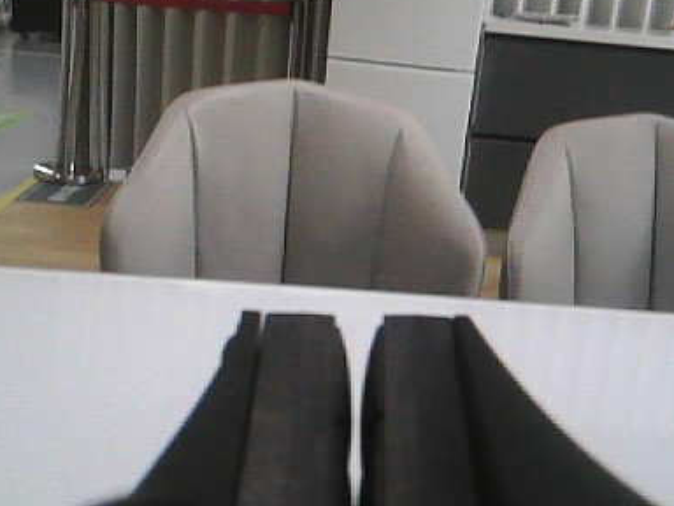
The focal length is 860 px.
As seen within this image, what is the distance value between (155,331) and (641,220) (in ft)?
2.492

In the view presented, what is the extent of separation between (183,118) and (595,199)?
1.920ft

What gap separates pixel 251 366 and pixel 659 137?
1.260m

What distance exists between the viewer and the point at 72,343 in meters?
0.747

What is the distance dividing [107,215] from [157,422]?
476 mm

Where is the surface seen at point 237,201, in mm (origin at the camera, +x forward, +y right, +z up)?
(1160, -134, 70)

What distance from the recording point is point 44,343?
2.434 ft

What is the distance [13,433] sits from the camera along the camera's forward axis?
0.612 metres

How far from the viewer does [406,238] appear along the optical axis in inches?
45.01

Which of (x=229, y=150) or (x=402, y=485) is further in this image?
(x=229, y=150)

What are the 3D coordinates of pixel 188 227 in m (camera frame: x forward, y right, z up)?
(1.122, -0.192, 0.033)

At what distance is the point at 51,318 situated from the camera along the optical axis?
0.786m

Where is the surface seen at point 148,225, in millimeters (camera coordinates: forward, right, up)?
(1067, -232, 34)

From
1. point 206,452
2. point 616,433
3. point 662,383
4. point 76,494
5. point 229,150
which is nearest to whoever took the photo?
point 206,452

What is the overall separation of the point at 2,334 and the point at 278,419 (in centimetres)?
71.4

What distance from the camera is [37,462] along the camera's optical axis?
0.581m

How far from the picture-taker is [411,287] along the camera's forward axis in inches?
45.03

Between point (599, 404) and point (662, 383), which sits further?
point (662, 383)

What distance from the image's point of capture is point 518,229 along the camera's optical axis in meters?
1.145

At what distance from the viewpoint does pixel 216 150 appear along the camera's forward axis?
114.4 centimetres

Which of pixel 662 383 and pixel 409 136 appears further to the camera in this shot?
pixel 409 136

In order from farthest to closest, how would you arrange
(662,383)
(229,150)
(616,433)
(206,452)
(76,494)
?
(229,150), (662,383), (616,433), (76,494), (206,452)

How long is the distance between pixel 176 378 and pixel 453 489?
63.9 cm
